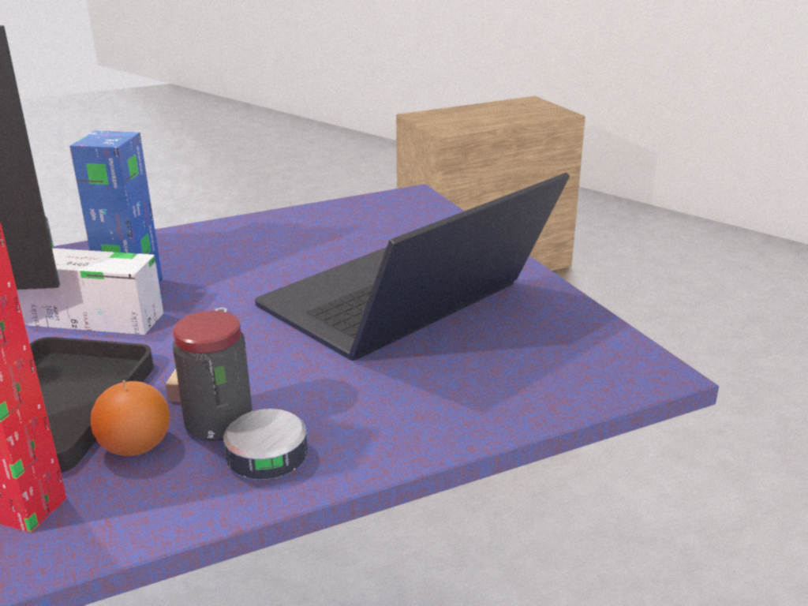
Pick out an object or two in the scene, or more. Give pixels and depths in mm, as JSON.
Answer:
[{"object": "box", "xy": [115, 193], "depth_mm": 1157}, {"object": "jar", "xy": [211, 372], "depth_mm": 888}]

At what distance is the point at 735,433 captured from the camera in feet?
6.744

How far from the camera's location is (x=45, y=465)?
0.813m

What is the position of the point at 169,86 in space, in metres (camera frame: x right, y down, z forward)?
(-1.427, -1.317, 5.220)

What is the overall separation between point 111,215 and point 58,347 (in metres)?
0.199

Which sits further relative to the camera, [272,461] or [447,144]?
[447,144]

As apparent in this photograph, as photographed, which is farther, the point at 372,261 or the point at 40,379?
the point at 372,261

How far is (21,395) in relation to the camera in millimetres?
769

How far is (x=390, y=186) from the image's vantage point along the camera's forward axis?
360.9 cm

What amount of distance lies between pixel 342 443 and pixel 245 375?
0.127 meters

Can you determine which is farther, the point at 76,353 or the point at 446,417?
the point at 76,353

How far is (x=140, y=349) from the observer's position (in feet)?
3.516

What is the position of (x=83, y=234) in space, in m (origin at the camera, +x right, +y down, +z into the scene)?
(-1.185, -0.252, 3.173)

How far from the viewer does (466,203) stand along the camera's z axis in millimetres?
2599

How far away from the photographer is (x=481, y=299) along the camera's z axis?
122.3 cm

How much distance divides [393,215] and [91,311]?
22.54 inches

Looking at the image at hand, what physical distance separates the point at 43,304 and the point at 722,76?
102.65 inches

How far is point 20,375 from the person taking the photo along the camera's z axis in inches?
30.11
